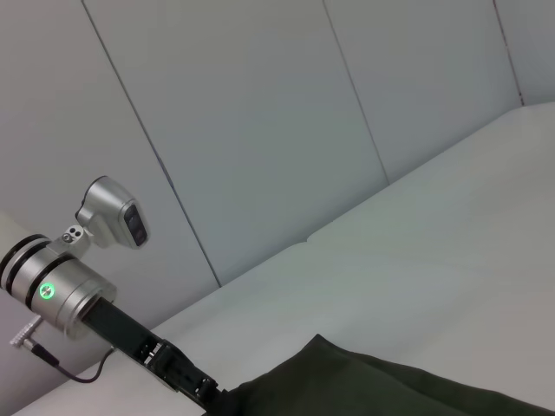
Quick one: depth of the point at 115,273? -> 800 mm
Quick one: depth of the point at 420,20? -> 1022 mm
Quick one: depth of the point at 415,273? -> 613 mm
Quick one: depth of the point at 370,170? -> 995 mm
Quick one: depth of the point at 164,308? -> 835 mm
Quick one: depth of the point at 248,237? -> 890 mm
